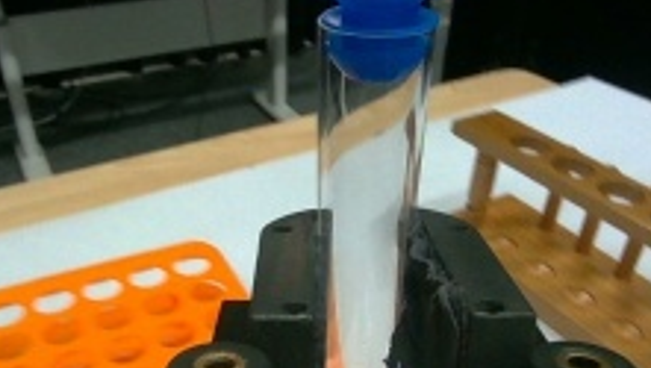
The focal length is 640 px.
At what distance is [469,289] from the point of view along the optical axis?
0.254ft

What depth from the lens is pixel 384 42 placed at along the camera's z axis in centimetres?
6.5

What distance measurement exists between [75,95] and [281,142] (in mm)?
1707

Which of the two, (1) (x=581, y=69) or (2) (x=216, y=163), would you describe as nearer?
(2) (x=216, y=163)

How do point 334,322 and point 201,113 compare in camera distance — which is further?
point 201,113

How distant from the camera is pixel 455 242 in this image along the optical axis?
91mm

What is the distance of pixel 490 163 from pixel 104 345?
245 mm

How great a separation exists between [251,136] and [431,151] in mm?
167

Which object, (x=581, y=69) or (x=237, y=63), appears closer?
(x=581, y=69)

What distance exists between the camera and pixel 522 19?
147.0 cm

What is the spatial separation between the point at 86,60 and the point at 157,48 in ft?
0.64

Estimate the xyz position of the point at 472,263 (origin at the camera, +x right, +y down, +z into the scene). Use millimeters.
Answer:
(19, 11, 85)

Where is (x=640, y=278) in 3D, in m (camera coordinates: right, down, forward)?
(0.185, 0.056, 0.379)

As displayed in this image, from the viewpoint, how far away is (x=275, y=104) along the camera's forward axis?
80.24 inches

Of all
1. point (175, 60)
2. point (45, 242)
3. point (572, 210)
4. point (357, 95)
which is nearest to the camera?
point (357, 95)

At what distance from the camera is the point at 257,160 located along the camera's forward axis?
22.04 inches

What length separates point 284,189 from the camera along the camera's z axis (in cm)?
47.8

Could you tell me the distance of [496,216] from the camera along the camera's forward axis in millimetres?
430

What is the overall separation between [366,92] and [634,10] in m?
1.31

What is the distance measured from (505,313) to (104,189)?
1.560 ft

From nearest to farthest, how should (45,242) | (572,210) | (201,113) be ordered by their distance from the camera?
(45,242) → (572,210) → (201,113)

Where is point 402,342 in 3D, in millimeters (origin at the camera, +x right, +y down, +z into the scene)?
(11, 23, 89)

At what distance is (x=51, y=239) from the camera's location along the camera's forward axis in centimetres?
41.1
